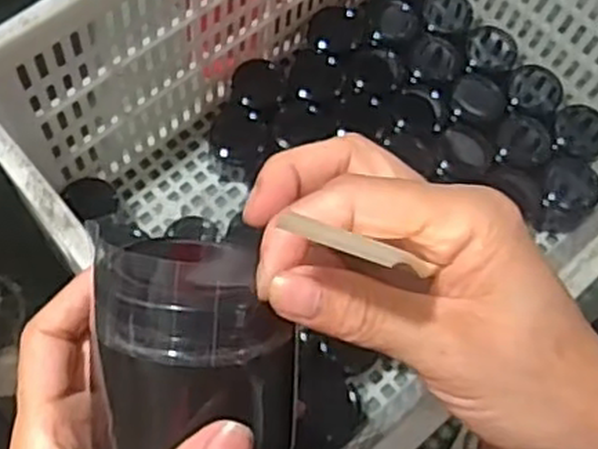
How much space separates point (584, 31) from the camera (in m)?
0.866

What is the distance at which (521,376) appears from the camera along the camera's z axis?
0.747 feet

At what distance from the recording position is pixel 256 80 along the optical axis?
0.922 metres

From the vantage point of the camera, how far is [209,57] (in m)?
0.849

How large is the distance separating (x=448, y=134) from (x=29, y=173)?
52.3 centimetres

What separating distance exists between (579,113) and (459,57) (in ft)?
0.515

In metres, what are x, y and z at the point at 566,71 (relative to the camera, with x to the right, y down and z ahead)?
(0.303, -0.179, 0.923)

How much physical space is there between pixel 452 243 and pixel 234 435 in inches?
3.30

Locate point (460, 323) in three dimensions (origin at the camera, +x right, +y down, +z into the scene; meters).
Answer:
(0.044, 0.026, 0.230)

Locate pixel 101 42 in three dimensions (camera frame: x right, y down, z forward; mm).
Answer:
(-178, -165, 683)

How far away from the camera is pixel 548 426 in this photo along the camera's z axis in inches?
9.13

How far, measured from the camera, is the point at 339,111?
0.895 m

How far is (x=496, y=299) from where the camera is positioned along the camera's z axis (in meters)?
0.232

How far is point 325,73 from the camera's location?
94.3cm

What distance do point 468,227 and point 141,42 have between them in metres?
0.557

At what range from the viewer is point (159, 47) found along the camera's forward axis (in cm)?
76.8
